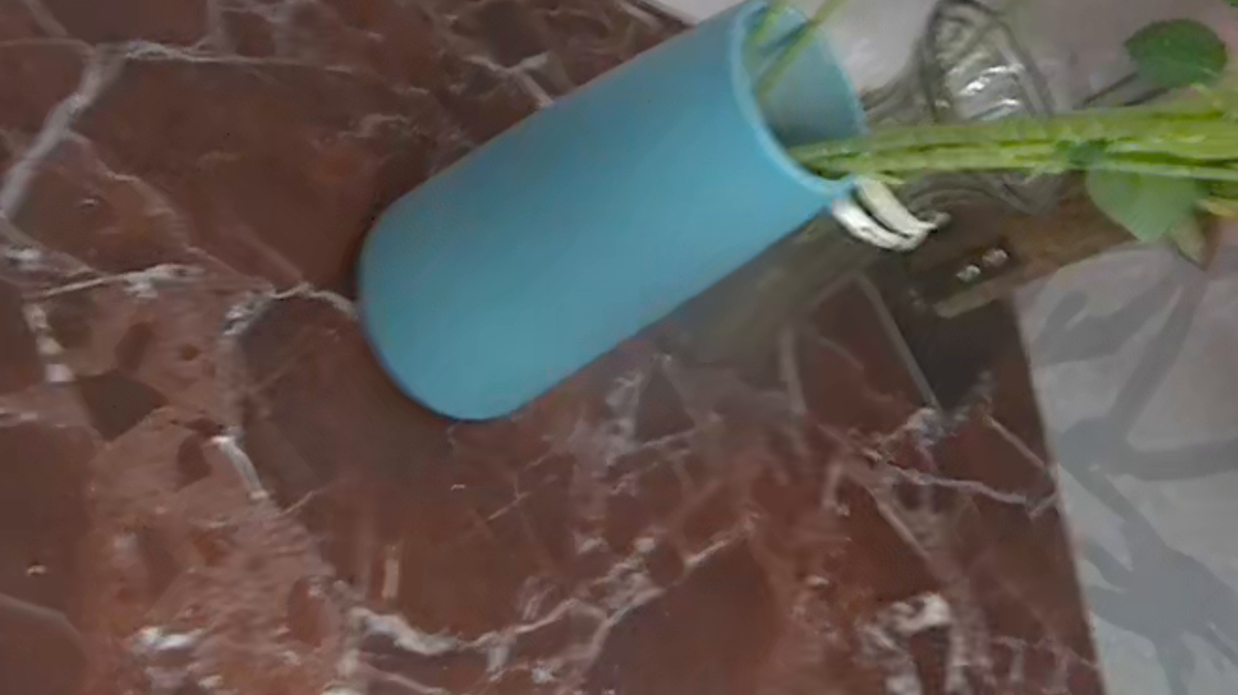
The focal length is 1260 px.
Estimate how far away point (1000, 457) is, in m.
0.855
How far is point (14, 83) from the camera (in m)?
0.464
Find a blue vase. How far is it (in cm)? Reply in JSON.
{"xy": [637, 188], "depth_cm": 44.0}
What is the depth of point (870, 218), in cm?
57.6
